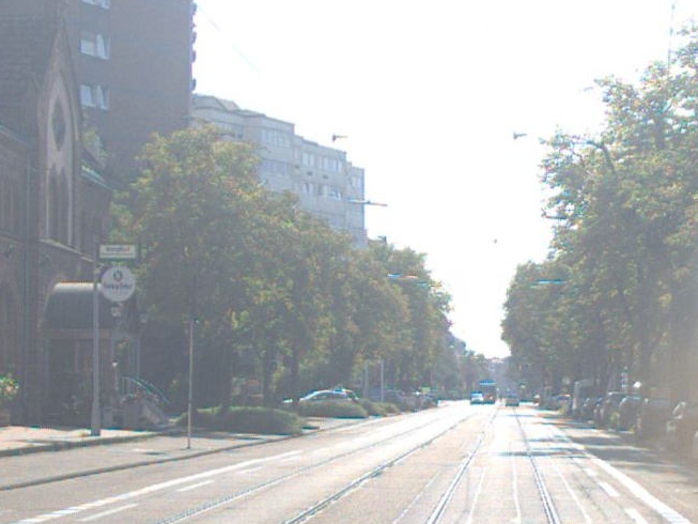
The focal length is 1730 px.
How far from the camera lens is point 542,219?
6852cm

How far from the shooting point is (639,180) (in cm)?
5448

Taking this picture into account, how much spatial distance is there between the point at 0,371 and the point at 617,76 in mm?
20921

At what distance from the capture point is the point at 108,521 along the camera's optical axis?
2040cm

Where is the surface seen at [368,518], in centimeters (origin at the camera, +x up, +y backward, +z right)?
(-290, -2055, 23)

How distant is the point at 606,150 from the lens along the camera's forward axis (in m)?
55.8

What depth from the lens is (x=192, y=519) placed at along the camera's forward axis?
67.4 feet

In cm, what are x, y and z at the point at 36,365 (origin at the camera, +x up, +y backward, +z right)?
(-298, -5292, -927)

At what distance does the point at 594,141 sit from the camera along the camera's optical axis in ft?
191

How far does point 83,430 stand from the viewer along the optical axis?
49316 millimetres

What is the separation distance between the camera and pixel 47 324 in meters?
53.6

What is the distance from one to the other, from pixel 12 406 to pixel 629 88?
20878 millimetres

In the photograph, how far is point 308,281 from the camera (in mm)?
65165

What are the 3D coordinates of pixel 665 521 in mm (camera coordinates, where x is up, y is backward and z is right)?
(-2930, -20192, 3762)
